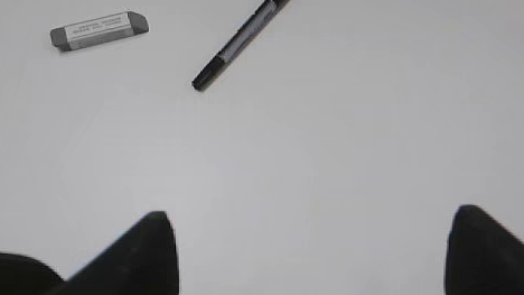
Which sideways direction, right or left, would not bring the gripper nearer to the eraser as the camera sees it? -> right
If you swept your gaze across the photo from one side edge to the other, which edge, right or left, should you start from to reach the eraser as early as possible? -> left
